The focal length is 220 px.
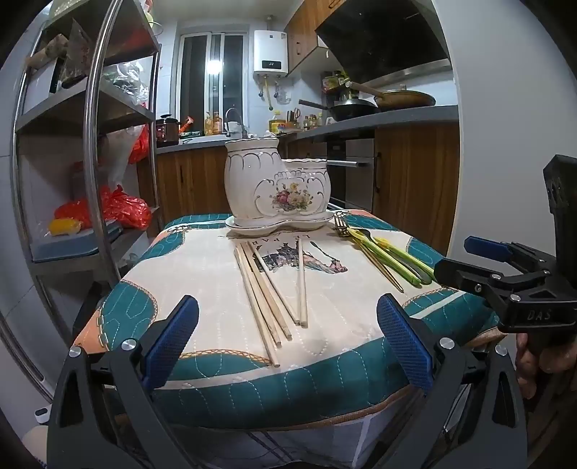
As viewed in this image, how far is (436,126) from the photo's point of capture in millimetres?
453

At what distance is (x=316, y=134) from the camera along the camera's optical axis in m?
1.118

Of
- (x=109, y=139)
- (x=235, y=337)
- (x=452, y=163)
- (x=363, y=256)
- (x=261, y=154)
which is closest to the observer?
(x=235, y=337)

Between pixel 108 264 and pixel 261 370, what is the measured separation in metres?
0.488

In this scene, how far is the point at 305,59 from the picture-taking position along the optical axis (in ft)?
4.780

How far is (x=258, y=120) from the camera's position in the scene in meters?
2.037

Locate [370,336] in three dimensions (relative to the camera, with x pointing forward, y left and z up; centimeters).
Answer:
(14.5, -6.3, -7.4)

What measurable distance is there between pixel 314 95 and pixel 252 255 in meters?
2.143

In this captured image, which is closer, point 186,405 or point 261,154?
point 186,405

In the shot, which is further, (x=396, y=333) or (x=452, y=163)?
(x=452, y=163)

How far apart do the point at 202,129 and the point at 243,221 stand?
7.070ft

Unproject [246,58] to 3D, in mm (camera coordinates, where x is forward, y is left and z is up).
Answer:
(1860, 440, 1990)

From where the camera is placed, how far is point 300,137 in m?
1.334

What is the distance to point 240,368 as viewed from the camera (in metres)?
0.127

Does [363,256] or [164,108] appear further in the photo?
[164,108]

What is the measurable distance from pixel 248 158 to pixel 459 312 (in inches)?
12.61

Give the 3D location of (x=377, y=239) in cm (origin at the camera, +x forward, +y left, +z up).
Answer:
(30.7, -13.4, -0.4)

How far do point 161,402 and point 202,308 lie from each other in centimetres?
9.4

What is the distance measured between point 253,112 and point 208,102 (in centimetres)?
50.7

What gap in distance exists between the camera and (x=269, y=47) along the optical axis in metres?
1.637

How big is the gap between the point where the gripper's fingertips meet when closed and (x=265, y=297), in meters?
0.073

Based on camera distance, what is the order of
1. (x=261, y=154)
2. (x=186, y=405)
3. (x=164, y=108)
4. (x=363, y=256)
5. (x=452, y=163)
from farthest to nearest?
1. (x=164, y=108)
2. (x=452, y=163)
3. (x=261, y=154)
4. (x=363, y=256)
5. (x=186, y=405)

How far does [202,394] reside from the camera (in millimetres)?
111

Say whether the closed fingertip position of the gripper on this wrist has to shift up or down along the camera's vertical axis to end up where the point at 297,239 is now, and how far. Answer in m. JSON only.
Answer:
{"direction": "up", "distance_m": 0.030}

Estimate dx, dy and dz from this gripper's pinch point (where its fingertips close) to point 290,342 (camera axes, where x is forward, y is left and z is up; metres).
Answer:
(0.015, -0.004, -0.041)

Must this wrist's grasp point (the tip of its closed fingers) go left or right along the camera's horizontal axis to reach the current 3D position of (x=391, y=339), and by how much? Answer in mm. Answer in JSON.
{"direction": "right", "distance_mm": 52}

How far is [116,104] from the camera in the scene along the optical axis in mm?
426
